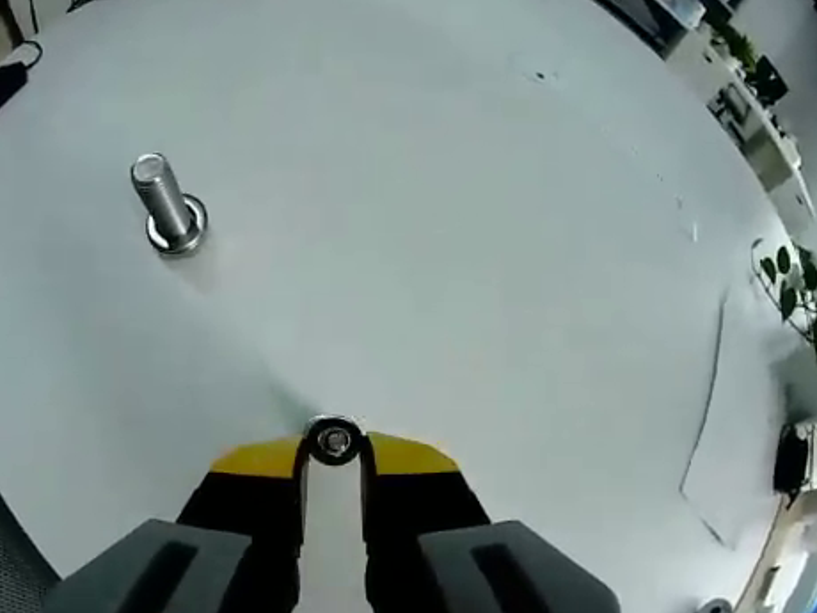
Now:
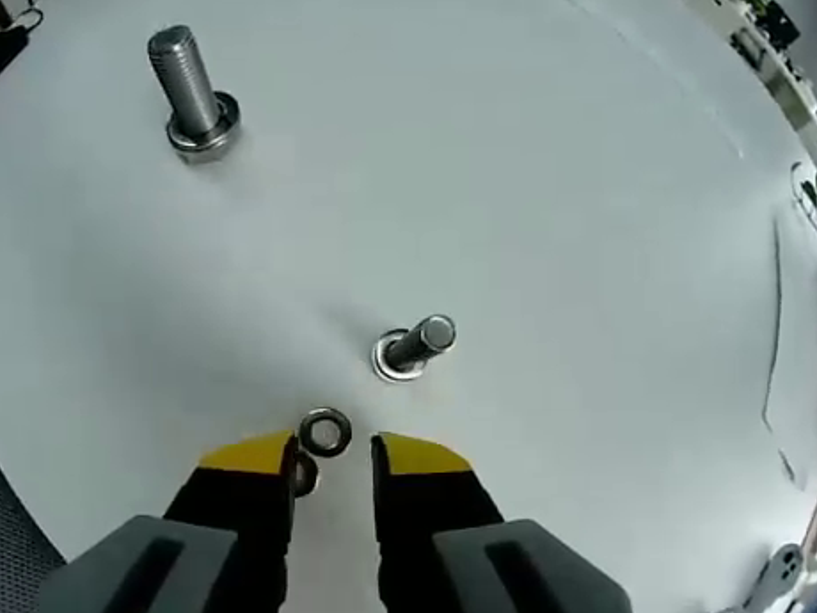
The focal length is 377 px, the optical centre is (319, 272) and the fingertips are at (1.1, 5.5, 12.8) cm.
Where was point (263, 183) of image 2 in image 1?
[226, 284]
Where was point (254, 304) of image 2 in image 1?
[215, 385]
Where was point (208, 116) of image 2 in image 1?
[182, 224]
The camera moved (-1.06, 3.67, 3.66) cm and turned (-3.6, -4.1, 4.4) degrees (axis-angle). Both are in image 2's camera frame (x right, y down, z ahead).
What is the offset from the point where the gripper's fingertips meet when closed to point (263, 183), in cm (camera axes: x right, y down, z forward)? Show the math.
In image 1: (226, 284)
Lens distortion: small
With the camera's turn undone = (226, 284) rotated by (3.6, 4.1, -4.4) degrees = (254, 266)
Parallax in y = 266 − 183 = 83 px
Pixels from centre = 266 − 272 = -6 px
Depth = (focal length × move down − pixels from centre × move ahead) / parallax = (377 × 3.67 − (-6) × 3.66) / 83 = (1383.59 − (-21.96)) / 83 = 1405.55 / 83 = 16.9 cm
Right of the camera = (x − centre x) × depth / focal length = (263 − 319) × 16.9 / 377 = -2.5 cm
Down from the camera = (y − centre y) × depth / focal length = (183 − 272) × 16.9 / 377 = -4.0 cm
Offset = (right, down, depth) − fingertips = (-2.5, -4.0, 16.9) − (1.1, 5.5, 12.8) = (-3.6, -9.5, 4.1) cm
Between the fingers? no
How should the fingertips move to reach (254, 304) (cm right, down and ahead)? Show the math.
In image 1: (215, 385)
Lens distortion: too large to triangulate
Depth ≈ 14.7 cm
Right of the camera = (x − centre x) × depth / focal length = (254 − 319) × 14.7 / 377 = -2.5 cm
Down from the camera = (y − centre y) × depth / focal length = (304 − 272) × 14.7 / 377 = 1.2 cm
Offset = (right, down, depth) − fingertips = (-2.5, 1.2, 14.7) − (1.1, 5.5, 12.8) = (-3.6, -4.3, 1.9) cm
Between the fingers? no
